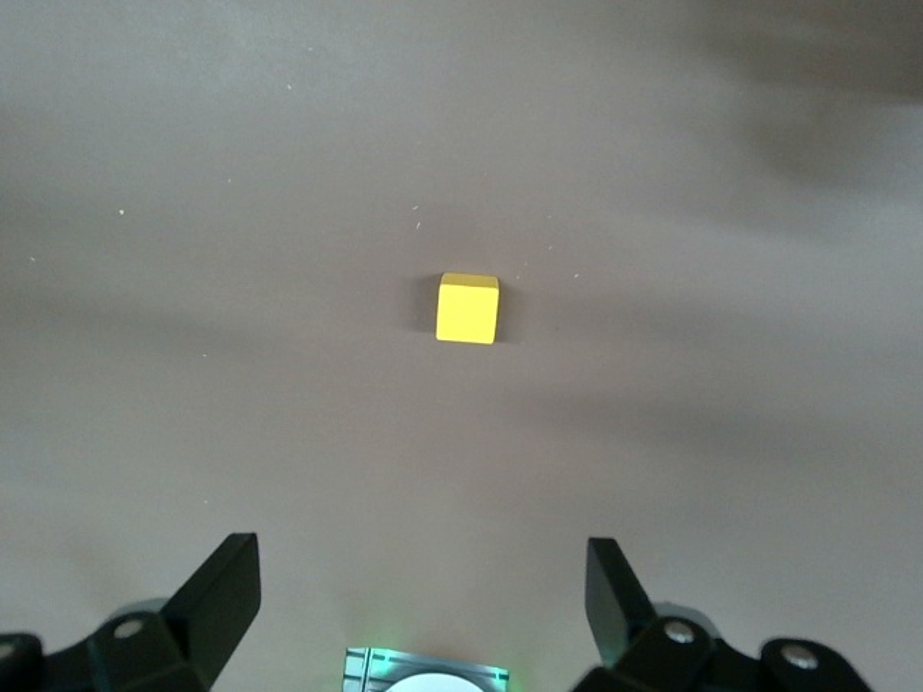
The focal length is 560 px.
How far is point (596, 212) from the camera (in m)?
0.49
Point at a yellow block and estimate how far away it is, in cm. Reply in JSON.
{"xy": [469, 296], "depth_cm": 46.4}
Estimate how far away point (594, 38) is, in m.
0.44
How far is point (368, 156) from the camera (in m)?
0.48
